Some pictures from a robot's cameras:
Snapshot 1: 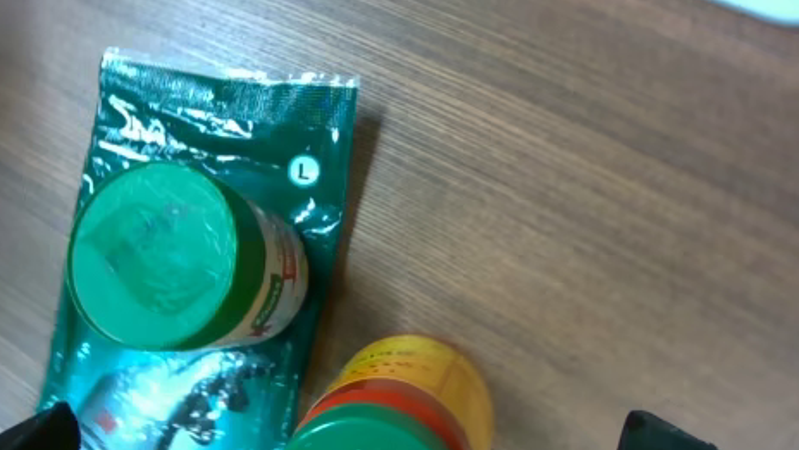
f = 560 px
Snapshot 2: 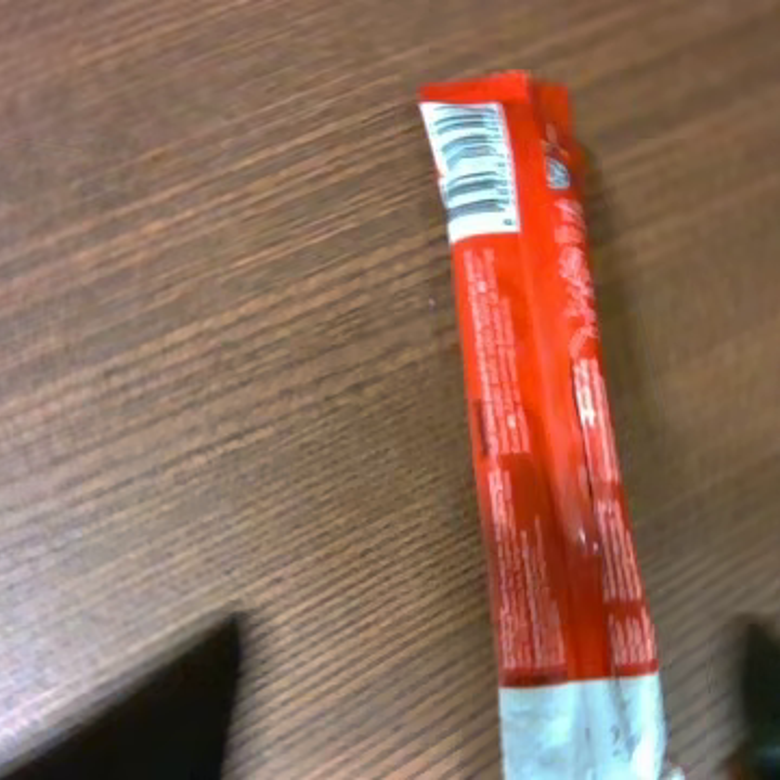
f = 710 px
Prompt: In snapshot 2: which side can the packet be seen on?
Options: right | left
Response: right

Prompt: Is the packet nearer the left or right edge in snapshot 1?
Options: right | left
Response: left

